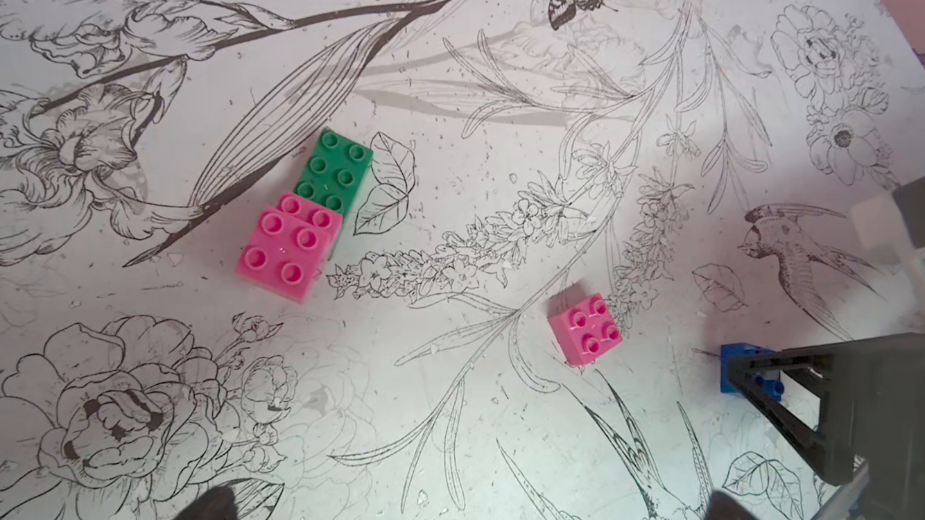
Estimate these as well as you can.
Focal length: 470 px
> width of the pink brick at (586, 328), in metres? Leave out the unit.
0.036
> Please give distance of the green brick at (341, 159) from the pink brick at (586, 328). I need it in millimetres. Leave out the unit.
172
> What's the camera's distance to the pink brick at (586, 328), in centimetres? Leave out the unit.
28.4
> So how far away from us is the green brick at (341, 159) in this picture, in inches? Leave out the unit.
10.5
